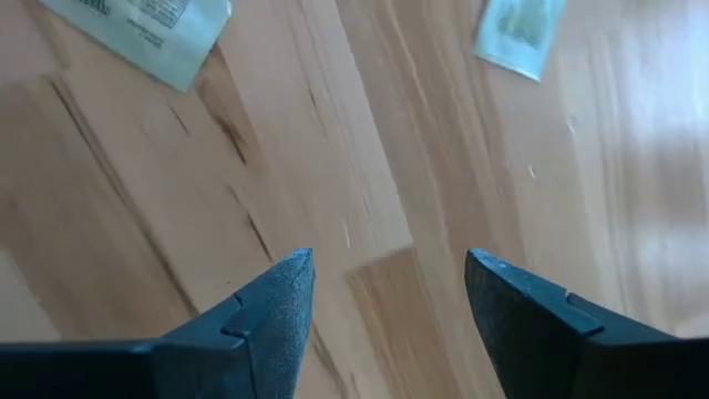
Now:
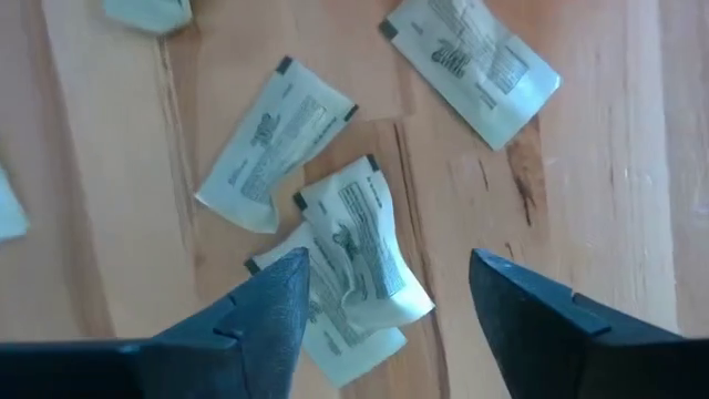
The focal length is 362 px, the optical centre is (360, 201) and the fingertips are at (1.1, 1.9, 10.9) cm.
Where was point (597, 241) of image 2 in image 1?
[318, 166]
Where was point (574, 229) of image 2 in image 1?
[292, 159]
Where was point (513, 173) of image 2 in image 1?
[211, 113]
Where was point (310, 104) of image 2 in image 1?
out of view
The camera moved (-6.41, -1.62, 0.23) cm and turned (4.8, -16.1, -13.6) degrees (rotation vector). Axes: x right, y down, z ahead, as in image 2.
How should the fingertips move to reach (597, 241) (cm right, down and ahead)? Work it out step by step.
Match in image 1: (318, 166)
Lens distortion: small
Corrected for the turn = (318, 166) rotated by (-4.8, 16.1, 13.6) degrees = (425, 199)
Shift in x = 425 − 597 = -172 px
Pixels from centre = 425 − 360 = 65 px
Depth = (focal length × move right − pixels from centre × move ahead) ÷ shift = (362 × (-6.41) − 65 × 0.23) ÷ (-172) = (-2320.42 − 14.95) ÷ (-172) = -2335.37 ÷ (-172) = 13.6 cm
Right of the camera = (x − centre x) × depth ÷ focal length = (597 − 360) × 13.6 ÷ 362 = 8.9 cm
Down from the camera = (y − centre y) × depth ÷ focal length = (241 − 201) × 13.6 ÷ 362 = 1.5 cm
Offset = (right, down, depth) − fingertips = (8.9, 1.5, 13.6) − (1.1, 1.9, 10.9) = (7.8, -0.4, 2.7) cm
Between the fingers? no
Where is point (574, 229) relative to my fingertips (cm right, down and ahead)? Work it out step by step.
Match in image 1: (292, 159)
Lens distortion: small
Corrected for the turn = (292, 159) rotated by (-4.8, 16.1, 13.6) degrees = (402, 187)
Shift in x = 402 − 574 = -172 px
Pixels from centre = 402 − 360 = 42 px
Depth = (focal length × move right − pixels from centre × move ahead) ÷ shift = (362 × (-6.41) − 42 × 0.23) ÷ (-172) = (-2320.42 − 9.66) ÷ (-172) = -2330.08 ÷ (-172) = 13.5 cm
Right of the camera = (x − centre x) × depth ÷ focal length = (574 − 360) × 13.5 ÷ 362 = 8.0 cm
Down from the camera = (y − centre y) × depth ÷ focal length = (229 − 201) × 13.5 ÷ 362 = 1.0 cm
Offset = (right, down, depth) − fingertips = (8.0, 1.0, 13.5) − (1.1, 1.9, 10.9) = (6.9, -0.9, 2.6) cm
Between the fingers? no
